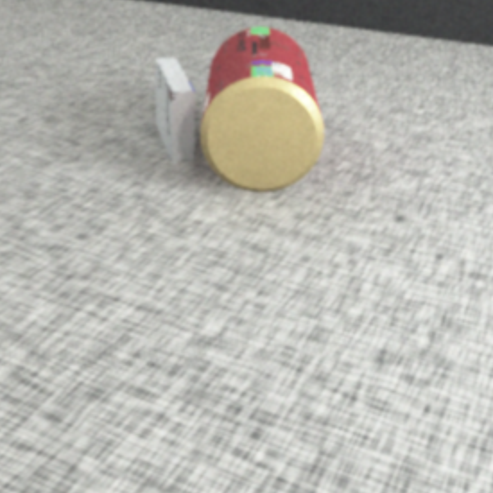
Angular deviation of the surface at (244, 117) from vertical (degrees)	0
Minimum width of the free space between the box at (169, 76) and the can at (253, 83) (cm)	0.5
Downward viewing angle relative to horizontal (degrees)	28
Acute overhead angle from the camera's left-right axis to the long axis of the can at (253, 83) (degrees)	90
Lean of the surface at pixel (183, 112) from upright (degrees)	0
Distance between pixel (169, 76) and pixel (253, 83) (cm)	8.8
